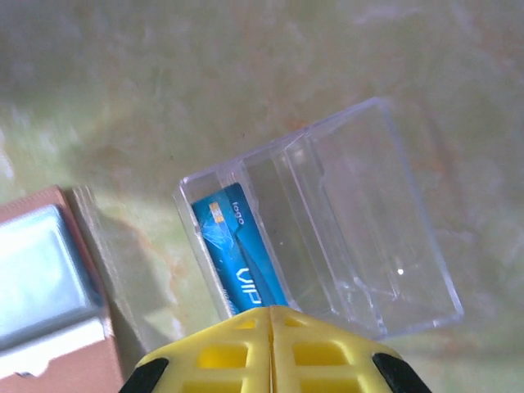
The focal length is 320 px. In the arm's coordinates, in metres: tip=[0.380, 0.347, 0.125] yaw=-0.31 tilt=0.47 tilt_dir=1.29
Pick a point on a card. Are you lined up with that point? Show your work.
Card: at (237, 250)
Spot straight below the gripper: (271, 272)
Error right in the image ≈ -0.017 m
Error up in the image ≈ 0.011 m
Image right, in the arm's axes = (cos(yaw), sin(yaw)) = (cos(-0.31), sin(-0.31)) = (0.952, -0.305)
Image up, in the arm's axes = (-sin(yaw), cos(yaw)) = (0.305, 0.952)
Move = error right · image right + error up · image up = -0.017 · (0.952, -0.305) + 0.011 · (0.305, 0.952) = (-0.013, 0.016) m
Goal = tip + move = (0.380, 0.347) + (-0.013, 0.016) = (0.367, 0.363) m
Length of the move = √((-0.013)² + 0.016²) = 0.021 m
Lined up (within 0.02 m)? 0.021 ≥ 0.02, so no
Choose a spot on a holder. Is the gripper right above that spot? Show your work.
Holder: at (41, 278)
Spot straight below the gripper: (271, 272)
Error right in the image ≈ -0.140 m
Error up in the image ≈ -0.006 m
Image right, in the arm's axes = (cos(yaw), sin(yaw)) = (cos(-0.31), sin(-0.31)) = (0.952, -0.305)
Image up, in the arm's axes = (-sin(yaw), cos(yaw)) = (0.305, 0.952)
Move = error right · image right + error up · image up = -0.140 · (0.952, -0.305) + (-0.006) · (0.305, 0.952) = (-0.135, 0.037) m
Goal = tip + move = (0.380, 0.347) + (-0.135, 0.037) = (0.245, 0.384) m
Length of the move = √((-0.135)² + 0.037²) = 0.140 m
Lined up (within 0.02 m)? 0.140 ≥ 0.02, so no
